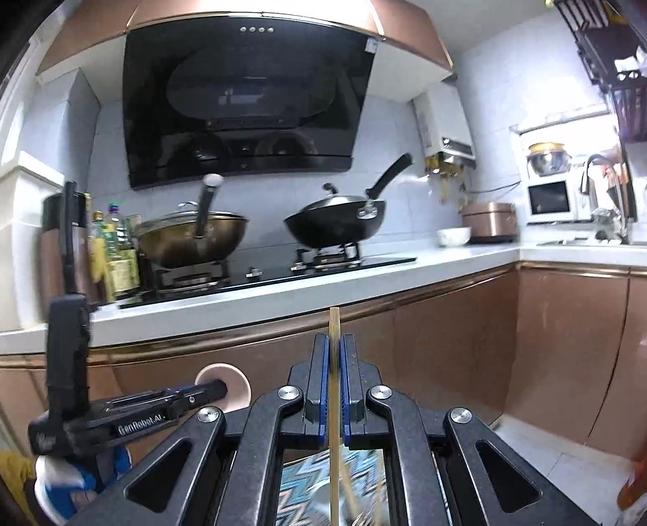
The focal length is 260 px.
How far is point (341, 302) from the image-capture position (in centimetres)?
46.1

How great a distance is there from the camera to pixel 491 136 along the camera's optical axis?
3.978 ft

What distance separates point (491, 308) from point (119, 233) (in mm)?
1158

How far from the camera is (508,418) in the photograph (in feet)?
2.46

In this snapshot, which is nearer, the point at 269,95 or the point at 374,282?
the point at 374,282

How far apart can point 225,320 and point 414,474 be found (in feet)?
1.27

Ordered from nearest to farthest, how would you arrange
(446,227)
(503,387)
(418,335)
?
(418,335) < (503,387) < (446,227)

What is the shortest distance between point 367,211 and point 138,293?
2.302ft

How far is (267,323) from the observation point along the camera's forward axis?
416mm

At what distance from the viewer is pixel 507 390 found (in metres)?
0.78

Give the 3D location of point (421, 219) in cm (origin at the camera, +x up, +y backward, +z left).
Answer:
(23.3, -128.0, -51.5)

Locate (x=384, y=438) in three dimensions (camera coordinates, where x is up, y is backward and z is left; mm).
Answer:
(-52, -63, -18)

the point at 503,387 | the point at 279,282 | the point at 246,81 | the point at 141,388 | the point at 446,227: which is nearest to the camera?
the point at 141,388

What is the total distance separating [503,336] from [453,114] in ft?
4.11

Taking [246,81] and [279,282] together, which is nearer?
[279,282]

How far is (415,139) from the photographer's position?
1.27m

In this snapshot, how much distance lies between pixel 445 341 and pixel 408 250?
2.340 feet

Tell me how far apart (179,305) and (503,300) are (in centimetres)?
89.3

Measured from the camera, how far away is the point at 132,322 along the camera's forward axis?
32.3 cm

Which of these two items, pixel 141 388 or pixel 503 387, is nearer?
pixel 141 388

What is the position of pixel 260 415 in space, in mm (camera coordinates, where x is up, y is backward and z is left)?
(-44, -64, 19)

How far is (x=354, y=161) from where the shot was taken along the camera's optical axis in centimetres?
113.3

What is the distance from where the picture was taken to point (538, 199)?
1.00 m
